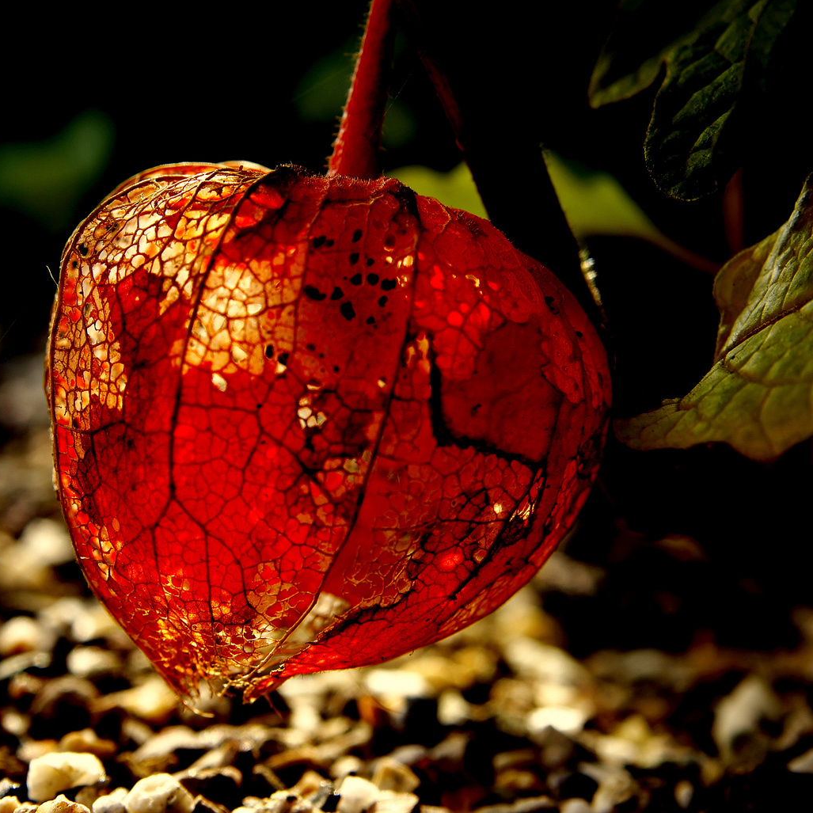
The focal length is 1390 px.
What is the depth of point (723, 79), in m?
0.118
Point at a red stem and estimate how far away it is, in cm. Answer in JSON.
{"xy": [366, 94], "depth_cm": 12.9}
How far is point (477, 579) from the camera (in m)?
0.123
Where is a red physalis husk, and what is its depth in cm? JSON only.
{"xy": [311, 419], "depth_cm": 11.6}
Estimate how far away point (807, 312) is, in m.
0.114
